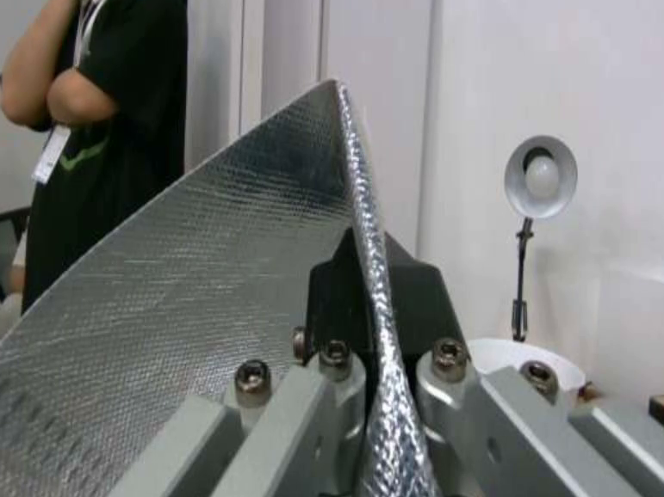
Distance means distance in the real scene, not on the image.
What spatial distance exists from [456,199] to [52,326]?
131.6cm

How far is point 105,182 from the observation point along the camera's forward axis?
95.4cm

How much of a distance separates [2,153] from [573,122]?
3.236 m

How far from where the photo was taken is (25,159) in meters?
2.767

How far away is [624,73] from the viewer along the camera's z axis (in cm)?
88.4

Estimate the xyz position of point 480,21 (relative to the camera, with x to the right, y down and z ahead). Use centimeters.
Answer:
(45.0, -52.0, 126.5)

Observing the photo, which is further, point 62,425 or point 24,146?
point 24,146

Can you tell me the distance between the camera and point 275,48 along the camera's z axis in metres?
1.318

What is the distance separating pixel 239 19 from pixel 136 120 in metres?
0.425

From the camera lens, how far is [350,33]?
1.399 metres

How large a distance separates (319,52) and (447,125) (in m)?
0.466

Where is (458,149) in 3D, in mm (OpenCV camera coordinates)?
(411, -241, 1362)

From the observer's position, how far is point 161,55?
948mm

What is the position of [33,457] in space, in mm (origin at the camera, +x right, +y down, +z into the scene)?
(-125, 66, 174)

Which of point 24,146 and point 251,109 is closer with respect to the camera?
point 251,109

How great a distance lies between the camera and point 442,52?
4.705 feet

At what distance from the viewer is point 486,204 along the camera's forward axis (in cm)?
125.5

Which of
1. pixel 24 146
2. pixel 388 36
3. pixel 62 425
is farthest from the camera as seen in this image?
pixel 24 146

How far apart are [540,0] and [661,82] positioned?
0.362 meters

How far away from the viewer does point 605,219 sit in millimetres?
920

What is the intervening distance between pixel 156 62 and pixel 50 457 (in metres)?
0.903

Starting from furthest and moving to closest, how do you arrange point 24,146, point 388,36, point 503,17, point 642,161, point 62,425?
point 24,146
point 388,36
point 503,17
point 642,161
point 62,425

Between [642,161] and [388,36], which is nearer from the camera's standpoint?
[642,161]
